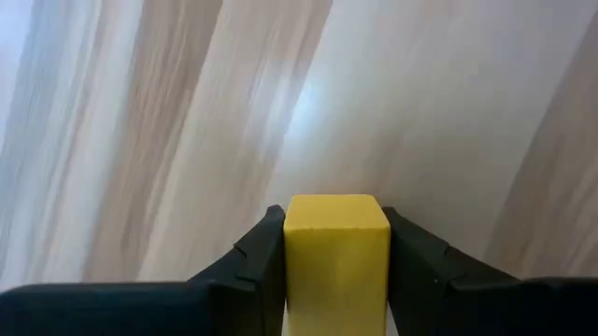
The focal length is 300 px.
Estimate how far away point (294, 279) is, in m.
0.085
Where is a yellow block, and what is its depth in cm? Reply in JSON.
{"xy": [337, 228], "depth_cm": 8.2}
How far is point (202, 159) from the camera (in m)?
0.128
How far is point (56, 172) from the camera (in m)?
0.143
